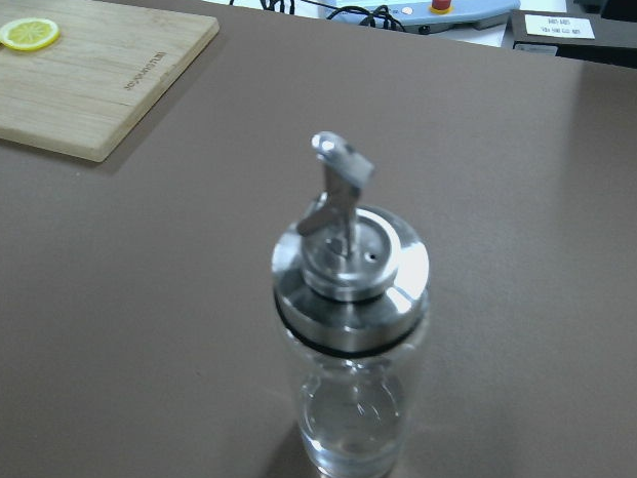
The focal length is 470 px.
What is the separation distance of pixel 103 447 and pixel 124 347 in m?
0.064

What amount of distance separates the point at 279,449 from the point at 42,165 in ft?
1.106

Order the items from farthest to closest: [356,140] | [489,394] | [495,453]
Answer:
[356,140]
[489,394]
[495,453]

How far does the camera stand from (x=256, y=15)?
578 millimetres

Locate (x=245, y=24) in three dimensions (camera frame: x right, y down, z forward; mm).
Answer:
(-88, -259, 568)

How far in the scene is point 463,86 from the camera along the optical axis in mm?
474

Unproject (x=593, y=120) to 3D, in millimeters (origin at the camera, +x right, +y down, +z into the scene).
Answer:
(252, -109, 434)

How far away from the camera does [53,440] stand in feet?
0.923

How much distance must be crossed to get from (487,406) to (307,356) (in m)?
0.174

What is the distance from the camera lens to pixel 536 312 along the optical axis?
0.318 m

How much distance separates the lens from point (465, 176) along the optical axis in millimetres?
398

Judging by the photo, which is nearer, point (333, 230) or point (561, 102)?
point (333, 230)

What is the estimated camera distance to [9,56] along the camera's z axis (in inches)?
20.44

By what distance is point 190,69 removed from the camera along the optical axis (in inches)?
20.33

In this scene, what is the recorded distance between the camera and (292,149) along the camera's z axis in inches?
16.93

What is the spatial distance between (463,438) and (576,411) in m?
0.070

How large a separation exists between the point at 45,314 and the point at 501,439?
0.309 metres

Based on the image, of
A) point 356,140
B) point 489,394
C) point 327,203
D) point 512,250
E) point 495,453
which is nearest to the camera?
point 327,203

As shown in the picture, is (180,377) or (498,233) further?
(498,233)

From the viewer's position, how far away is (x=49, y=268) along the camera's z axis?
0.360 m

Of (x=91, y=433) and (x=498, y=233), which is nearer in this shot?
(x=91, y=433)

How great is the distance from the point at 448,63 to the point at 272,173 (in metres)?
0.237

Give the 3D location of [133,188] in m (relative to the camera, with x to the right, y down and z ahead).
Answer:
(-0.159, -0.044, 0.409)
